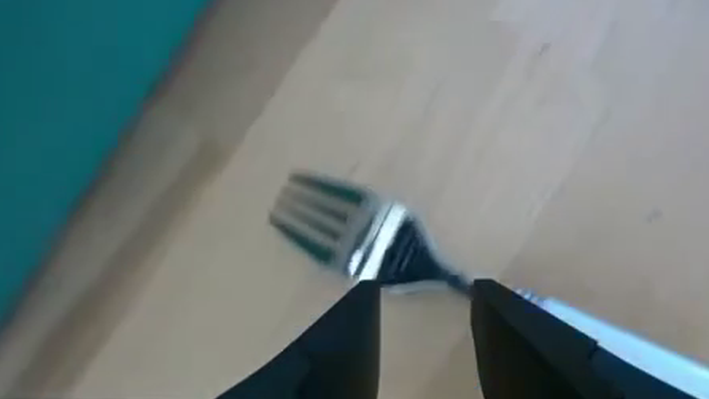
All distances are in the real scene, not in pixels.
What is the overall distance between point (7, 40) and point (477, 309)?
119 mm

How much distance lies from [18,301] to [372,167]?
0.132 meters

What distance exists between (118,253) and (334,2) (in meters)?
0.114

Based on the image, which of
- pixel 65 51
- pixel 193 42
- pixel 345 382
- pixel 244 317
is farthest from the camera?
pixel 193 42

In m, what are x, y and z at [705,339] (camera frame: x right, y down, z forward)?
(0.096, 0.038, 0.134)

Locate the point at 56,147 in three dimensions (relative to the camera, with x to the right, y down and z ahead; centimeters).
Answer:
(-8.7, -1.5, 15.3)

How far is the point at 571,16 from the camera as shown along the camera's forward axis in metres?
0.160

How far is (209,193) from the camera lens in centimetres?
17.5

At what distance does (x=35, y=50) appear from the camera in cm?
12.7

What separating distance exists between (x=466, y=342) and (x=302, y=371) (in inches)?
3.68

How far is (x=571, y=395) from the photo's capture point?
2.40 inches

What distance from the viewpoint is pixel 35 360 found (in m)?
0.177

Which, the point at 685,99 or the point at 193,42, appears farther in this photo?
the point at 193,42

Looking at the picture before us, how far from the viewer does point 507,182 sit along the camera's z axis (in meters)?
0.154

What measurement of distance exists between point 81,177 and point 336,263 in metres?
0.089

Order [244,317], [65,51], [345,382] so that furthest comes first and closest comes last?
[244,317] → [65,51] → [345,382]

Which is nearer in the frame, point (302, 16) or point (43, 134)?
point (43, 134)

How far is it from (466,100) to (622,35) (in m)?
0.051

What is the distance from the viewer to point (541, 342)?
74mm

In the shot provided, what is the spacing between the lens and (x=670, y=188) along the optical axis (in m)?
0.144

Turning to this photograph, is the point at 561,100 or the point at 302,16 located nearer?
the point at 561,100

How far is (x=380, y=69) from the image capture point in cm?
17.0

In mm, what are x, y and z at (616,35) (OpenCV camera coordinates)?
(81, -50, 156)
